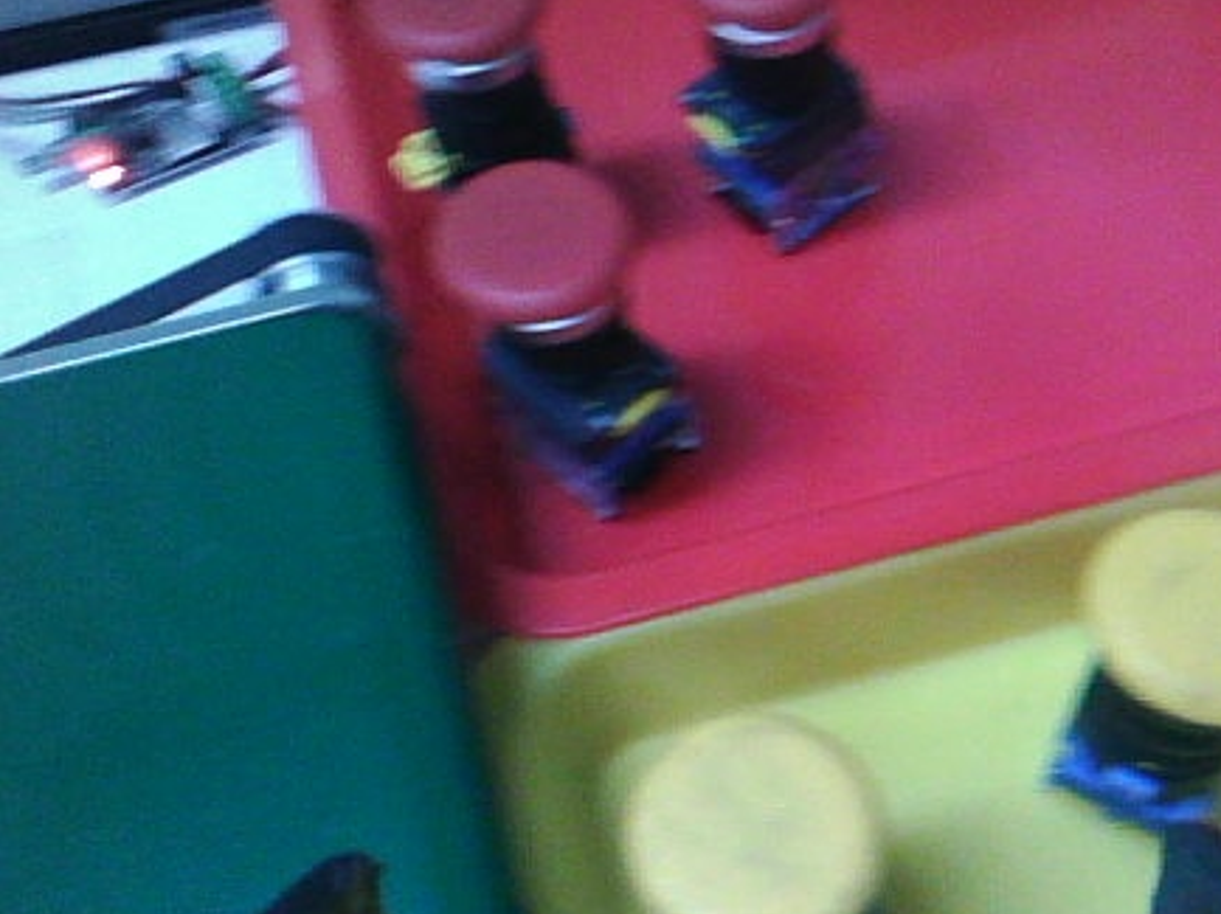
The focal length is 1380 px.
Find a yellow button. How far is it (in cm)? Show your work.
Position in the image: (752, 822)
Endpoints: (652, 768), (865, 910)
Size in the image = √((865 - 652)² + (910 - 768)²) = 256 px
Actual size ≈ 3.8 cm
Distance = focal length · actual size / size in the image = 1380 · 3.8 / 256 = 20.5 cm
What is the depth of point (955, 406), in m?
0.327
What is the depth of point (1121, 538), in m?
0.229
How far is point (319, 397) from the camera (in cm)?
25.5
